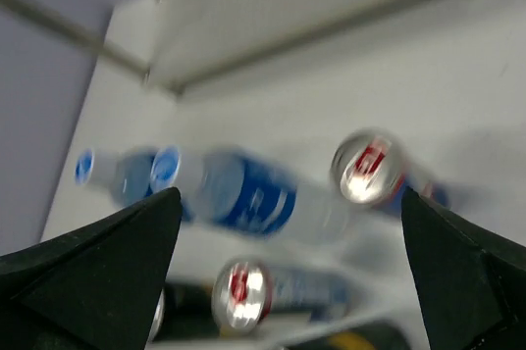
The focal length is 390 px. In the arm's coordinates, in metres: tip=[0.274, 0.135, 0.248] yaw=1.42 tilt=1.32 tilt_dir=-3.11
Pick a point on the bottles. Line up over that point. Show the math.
Bottles: at (245, 196)
Spot straight below the gripper: (457, 258)
Error right in the picture ≈ -0.101 m
Error up in the picture ≈ 0.035 m
Picture right, in the arm's axes = (cos(yaw), sin(yaw)) = (cos(1.42), sin(1.42)) = (0.150, 0.989)
Picture up, in the arm's axes = (-sin(yaw), cos(yaw)) = (-0.989, 0.150)
Move = error right · picture right + error up · picture up = -0.101 · (0.150, 0.989) + 0.035 · (-0.989, 0.150) = (-0.050, -0.095) m
New position = tip + move = (0.274, 0.135) + (-0.050, -0.095) = (0.224, 0.040) m
Distance to move = √((-0.050)² + (-0.095)²) = 0.107 m
Lined up to begin with (within 0.02 m)? 0.107 ≥ 0.02, so no
